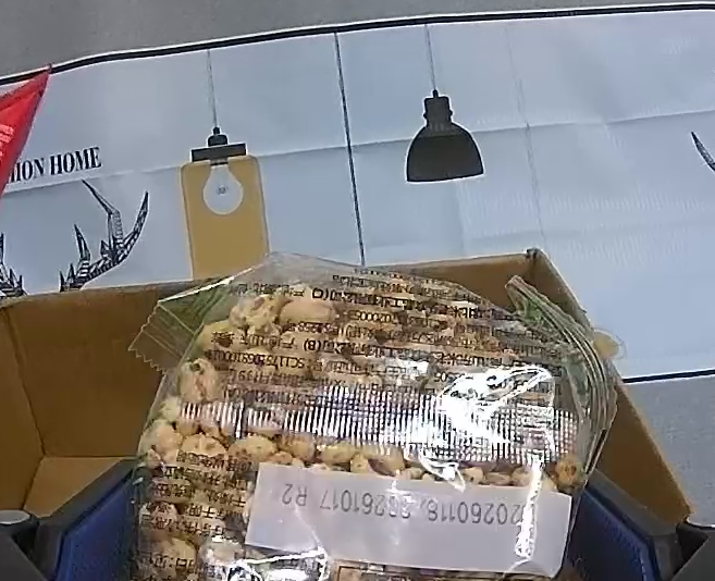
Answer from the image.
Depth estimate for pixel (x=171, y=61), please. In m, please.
0.593 metres.
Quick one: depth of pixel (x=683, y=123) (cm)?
59.7 centimetres.
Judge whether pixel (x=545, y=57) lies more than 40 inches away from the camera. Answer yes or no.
No.
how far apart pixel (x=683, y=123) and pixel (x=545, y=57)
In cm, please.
12.2 centimetres.
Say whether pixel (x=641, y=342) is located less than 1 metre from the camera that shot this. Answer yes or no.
Yes.
